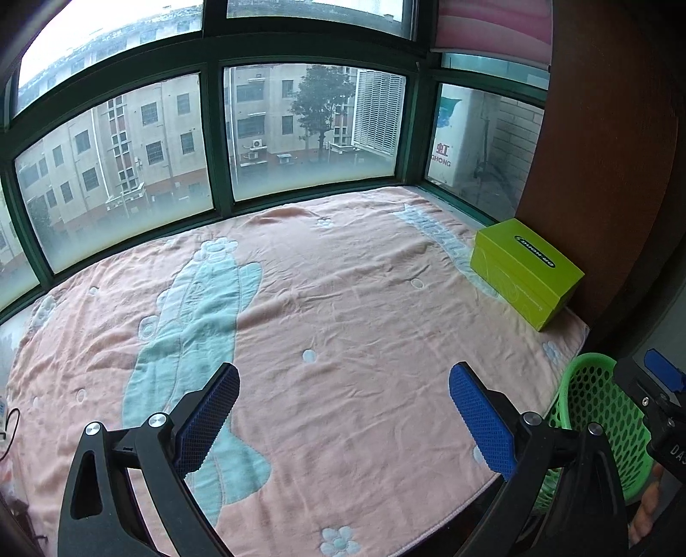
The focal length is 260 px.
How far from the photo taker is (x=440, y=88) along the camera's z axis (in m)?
0.641

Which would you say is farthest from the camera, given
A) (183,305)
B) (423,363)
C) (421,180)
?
(421,180)

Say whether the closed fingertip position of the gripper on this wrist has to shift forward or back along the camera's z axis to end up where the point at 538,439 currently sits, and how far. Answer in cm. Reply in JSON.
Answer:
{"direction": "back", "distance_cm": 7.8}

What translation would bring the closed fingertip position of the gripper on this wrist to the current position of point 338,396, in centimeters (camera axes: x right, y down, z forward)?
(-0.4, 9.1, 16.8)

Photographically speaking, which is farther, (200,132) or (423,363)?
(200,132)

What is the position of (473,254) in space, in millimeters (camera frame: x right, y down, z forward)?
(266, -75, 486)

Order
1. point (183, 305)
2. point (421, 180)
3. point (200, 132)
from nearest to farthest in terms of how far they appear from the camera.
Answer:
point (183, 305) → point (200, 132) → point (421, 180)

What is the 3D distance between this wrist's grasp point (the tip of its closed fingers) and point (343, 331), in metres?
0.245

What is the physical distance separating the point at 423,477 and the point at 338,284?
32.2cm

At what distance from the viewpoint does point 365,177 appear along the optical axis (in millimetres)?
828

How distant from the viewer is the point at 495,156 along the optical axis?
960mm

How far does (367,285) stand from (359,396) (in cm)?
20.3

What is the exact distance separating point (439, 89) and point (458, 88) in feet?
0.689

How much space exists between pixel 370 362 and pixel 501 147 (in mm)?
1242

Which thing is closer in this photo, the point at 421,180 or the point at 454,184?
the point at 421,180

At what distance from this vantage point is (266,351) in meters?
0.342

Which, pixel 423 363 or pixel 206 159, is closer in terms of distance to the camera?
pixel 423 363

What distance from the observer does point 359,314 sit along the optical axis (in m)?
0.401

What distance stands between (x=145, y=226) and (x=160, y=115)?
295 mm

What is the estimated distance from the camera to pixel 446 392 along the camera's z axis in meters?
0.302

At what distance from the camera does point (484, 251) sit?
0.454m

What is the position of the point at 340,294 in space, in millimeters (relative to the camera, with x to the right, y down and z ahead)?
(-3, 4, 430)

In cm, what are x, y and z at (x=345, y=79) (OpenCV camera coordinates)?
(1.0, -59.5, 56.3)

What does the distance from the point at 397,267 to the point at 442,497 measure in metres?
0.392

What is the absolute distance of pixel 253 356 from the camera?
1.099ft

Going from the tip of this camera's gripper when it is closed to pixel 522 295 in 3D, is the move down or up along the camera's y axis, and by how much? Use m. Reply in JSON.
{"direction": "up", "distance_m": 0.029}

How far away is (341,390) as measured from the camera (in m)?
0.305
